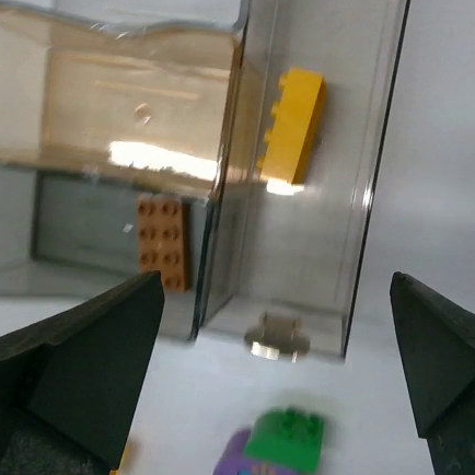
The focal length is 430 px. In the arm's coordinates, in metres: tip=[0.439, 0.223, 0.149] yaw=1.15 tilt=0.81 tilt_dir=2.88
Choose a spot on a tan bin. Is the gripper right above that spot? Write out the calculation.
Tan bin: at (96, 100)
Where the gripper would land: (317, 243)
Error right in the image ≈ -0.149 m
Error up in the image ≈ 0.095 m
Image right, in the arm's axes = (cos(yaw), sin(yaw)) = (cos(1.15), sin(1.15)) = (0.408, 0.913)
Image up, in the arm's axes = (-sin(yaw), cos(yaw)) = (-0.913, 0.408)
Move = error right * image right + error up * image up = -0.149 * (0.408, 0.913) + 0.095 * (-0.913, 0.408) = (-0.148, -0.097) m
Target = tip + move = (0.439, 0.223) + (-0.148, -0.097) = (0.291, 0.126) m
Length of the move = sqrt((-0.148)^2 + (-0.097)^2) = 0.177 m
Lined up (within 0.02 m)? 0.177 >= 0.02, so no
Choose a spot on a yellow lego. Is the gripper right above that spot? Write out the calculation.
Yellow lego: at (291, 123)
Where the gripper would land: (317, 243)
Error right in the image ≈ -0.010 m
Error up in the image ≈ 0.071 m
Image right, in the arm's axes = (cos(yaw), sin(yaw)) = (cos(1.15), sin(1.15)) = (0.408, 0.913)
Image up, in the arm's axes = (-sin(yaw), cos(yaw)) = (-0.913, 0.408)
Move = error right * image right + error up * image up = -0.010 * (0.408, 0.913) + 0.071 * (-0.913, 0.408) = (-0.069, 0.020) m
Target = tip + move = (0.439, 0.223) + (-0.069, 0.020) = (0.370, 0.243) m
Length of the move = sqrt((-0.069)^2 + 0.020^2) = 0.072 m
Lined up (within 0.02 m)? 0.072 >= 0.02, so no
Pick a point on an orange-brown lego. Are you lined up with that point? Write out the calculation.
Orange-brown lego: at (161, 242)
Where the gripper would land: (317, 243)
Error right in the image ≈ -0.100 m
Error up in the image ≈ 0.000 m
Image right, in the arm's axes = (cos(yaw), sin(yaw)) = (cos(1.15), sin(1.15)) = (0.408, 0.913)
Image up, in the arm's axes = (-sin(yaw), cos(yaw)) = (-0.913, 0.408)
Move = error right * image right + error up * image up = -0.100 * (0.408, 0.913) + 0.000 * (-0.913, 0.408) = (-0.041, -0.091) m
Target = tip + move = (0.439, 0.223) + (-0.041, -0.091) = (0.398, 0.132) m
Length of the move = sqrt((-0.041)^2 + (-0.091)^2) = 0.100 m
Lined up (within 0.02 m)? 0.100 >= 0.02, so no
